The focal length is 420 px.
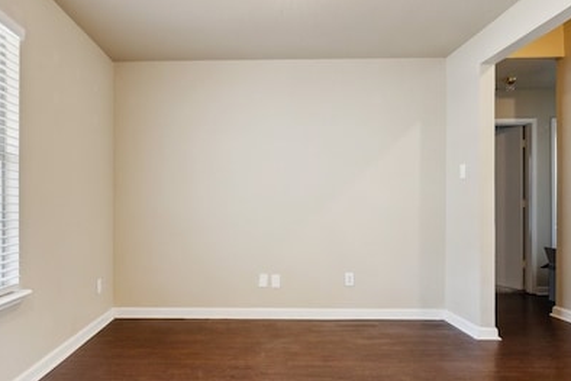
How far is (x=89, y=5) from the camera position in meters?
2.76

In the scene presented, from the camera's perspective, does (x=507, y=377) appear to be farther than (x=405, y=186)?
No

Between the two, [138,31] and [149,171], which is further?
[149,171]

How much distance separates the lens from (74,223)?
2.97 meters

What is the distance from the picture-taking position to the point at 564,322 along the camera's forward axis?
13.5 ft

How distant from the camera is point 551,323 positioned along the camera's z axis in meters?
4.06

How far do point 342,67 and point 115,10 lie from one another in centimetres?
211

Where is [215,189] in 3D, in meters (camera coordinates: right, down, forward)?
(-0.69, -0.01, 3.96)

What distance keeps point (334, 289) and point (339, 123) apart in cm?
156

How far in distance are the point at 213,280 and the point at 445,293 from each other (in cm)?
217

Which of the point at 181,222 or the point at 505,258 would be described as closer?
the point at 181,222

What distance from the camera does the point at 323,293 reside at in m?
4.01

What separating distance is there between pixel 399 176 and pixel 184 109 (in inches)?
83.4

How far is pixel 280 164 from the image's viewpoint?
13.2 feet

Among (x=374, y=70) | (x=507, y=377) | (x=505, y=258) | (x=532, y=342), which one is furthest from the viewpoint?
(x=505, y=258)

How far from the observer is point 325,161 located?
13.3 ft

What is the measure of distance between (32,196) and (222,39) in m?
1.95

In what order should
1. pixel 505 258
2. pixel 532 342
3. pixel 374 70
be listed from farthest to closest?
1. pixel 505 258
2. pixel 374 70
3. pixel 532 342

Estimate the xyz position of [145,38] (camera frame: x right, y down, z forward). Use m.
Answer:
(-1.15, -1.24, 3.37)

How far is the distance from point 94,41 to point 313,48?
186 centimetres

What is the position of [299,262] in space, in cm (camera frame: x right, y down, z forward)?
(11, 69, 400)

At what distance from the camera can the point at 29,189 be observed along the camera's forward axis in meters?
2.34

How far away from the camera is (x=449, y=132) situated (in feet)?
13.3
